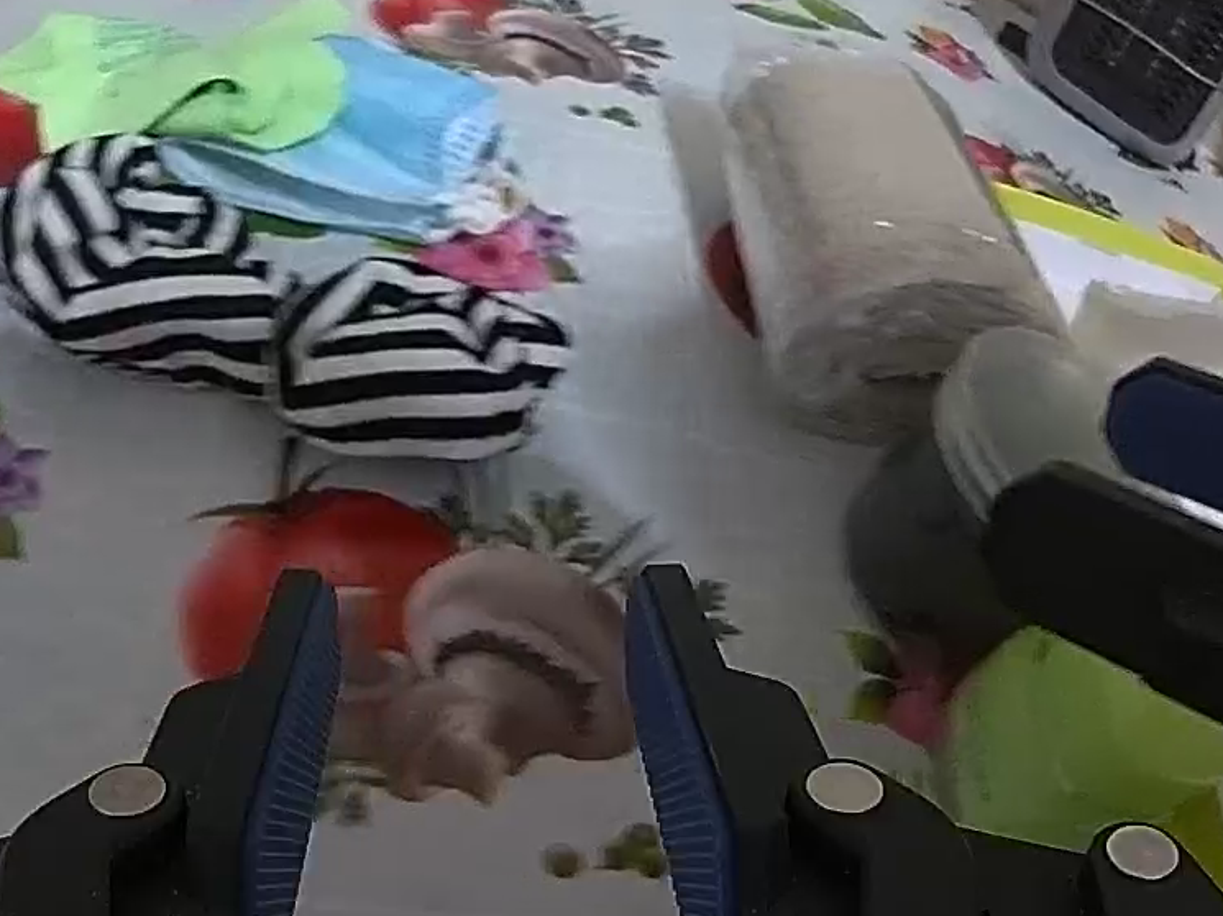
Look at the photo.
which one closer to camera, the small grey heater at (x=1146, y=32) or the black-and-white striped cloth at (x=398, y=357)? The black-and-white striped cloth is nearer the lens.
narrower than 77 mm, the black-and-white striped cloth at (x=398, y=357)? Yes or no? yes
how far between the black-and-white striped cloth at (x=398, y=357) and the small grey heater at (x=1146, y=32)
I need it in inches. I'd say 18.6 in.
